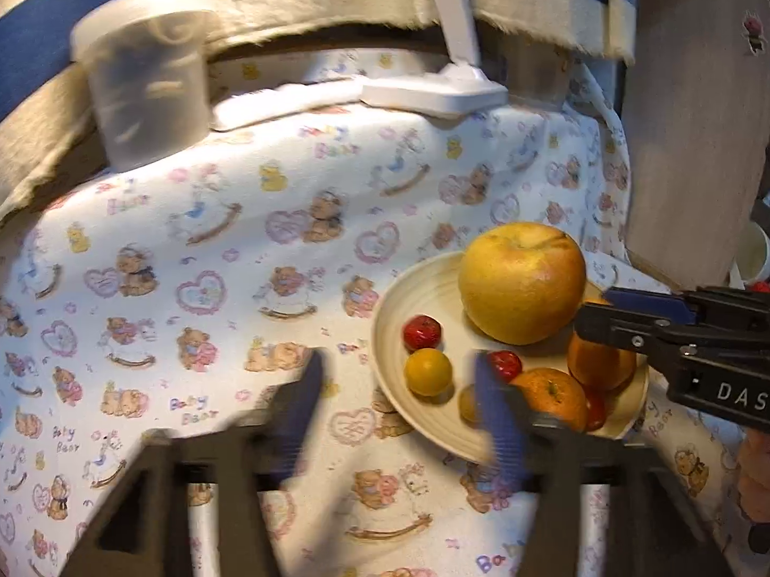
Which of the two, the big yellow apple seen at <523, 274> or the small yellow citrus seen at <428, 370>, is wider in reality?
The big yellow apple
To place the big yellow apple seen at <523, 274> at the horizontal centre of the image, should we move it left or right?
Left
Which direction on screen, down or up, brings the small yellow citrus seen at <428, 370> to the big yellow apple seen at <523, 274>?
Up
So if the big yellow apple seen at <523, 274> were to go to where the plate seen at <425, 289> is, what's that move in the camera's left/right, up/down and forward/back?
0.050 meters left / 0.012 meters down / 0.078 meters forward
